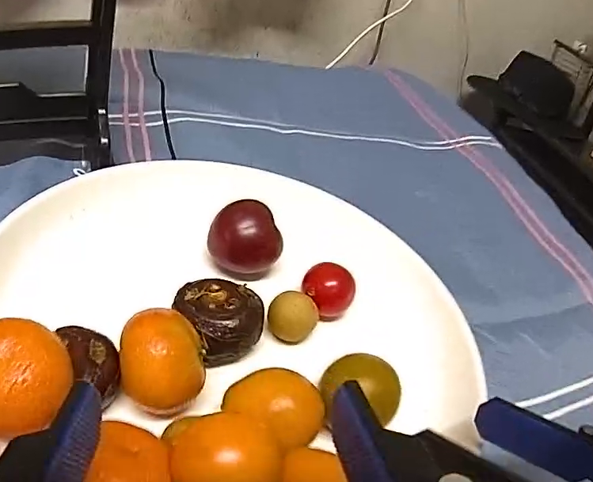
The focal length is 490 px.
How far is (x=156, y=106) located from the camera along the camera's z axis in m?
0.412

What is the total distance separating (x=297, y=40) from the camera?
1.044 metres

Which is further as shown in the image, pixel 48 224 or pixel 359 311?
pixel 359 311

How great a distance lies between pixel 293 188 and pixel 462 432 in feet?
0.589

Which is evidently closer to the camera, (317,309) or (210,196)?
(317,309)

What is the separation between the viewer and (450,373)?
23.6 cm

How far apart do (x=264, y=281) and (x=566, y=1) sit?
147.4 centimetres

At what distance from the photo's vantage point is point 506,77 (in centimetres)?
109.0

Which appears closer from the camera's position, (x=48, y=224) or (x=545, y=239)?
(x=48, y=224)

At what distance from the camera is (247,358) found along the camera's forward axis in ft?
0.758

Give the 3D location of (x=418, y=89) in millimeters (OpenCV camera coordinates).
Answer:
(169, -203, 625)

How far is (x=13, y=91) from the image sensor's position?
10.67 inches

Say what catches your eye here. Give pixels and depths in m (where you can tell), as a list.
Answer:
- brown water chestnut [220,320]
- green tomato [369,381]
- TV stand [568,175]: 0.985 m
- red cherry tomato [328,289]: 0.254 m
- dark plum [243,238]: 0.255 m
- white plate [81,218]: 0.250 m

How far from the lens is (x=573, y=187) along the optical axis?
965 mm

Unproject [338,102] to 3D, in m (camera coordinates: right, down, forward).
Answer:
(0.049, -0.153, 0.526)

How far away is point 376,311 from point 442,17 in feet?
3.555

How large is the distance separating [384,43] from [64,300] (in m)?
1.079

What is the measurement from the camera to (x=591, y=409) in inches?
10.69
